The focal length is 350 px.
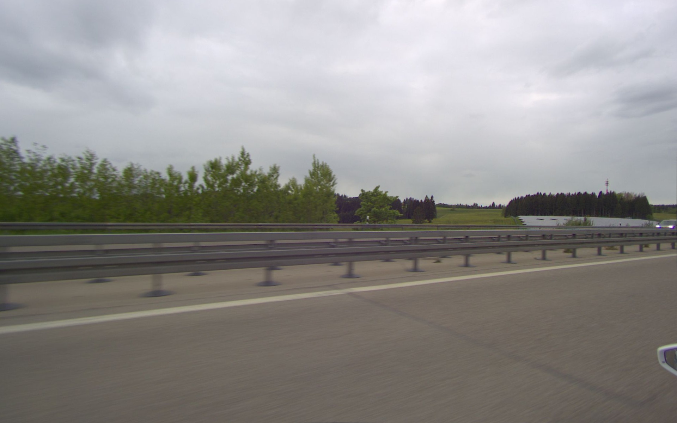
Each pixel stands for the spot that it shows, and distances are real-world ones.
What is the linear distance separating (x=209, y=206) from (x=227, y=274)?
65.3 ft

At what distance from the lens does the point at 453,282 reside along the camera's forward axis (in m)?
7.44

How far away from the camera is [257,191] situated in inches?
1090

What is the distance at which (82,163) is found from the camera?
22.3 metres

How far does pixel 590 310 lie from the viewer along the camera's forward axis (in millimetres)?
5487

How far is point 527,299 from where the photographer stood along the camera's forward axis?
6136 millimetres

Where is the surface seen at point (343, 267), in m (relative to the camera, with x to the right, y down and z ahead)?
(0.07, 1.45, 9.77)

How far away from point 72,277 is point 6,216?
19.7 metres

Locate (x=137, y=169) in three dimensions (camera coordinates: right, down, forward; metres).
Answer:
(-14.36, -3.05, 24.46)

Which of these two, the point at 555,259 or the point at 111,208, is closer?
the point at 555,259

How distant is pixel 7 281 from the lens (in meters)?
4.80

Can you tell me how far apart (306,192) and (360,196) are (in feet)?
34.8

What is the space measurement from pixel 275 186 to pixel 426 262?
62.4 ft

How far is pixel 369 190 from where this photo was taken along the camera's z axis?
38545mm

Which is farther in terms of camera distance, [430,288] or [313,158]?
[313,158]

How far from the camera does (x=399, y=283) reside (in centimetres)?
725

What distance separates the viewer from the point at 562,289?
6.99 metres

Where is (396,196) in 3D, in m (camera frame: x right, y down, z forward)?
(6.05, -1.89, 38.15)

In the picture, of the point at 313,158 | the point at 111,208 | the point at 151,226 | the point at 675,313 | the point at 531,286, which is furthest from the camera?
the point at 313,158

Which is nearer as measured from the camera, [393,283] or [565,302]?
[565,302]

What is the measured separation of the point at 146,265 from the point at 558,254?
1458 cm

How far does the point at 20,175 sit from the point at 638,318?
28904mm

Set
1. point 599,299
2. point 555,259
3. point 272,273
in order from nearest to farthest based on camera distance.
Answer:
1. point 599,299
2. point 272,273
3. point 555,259
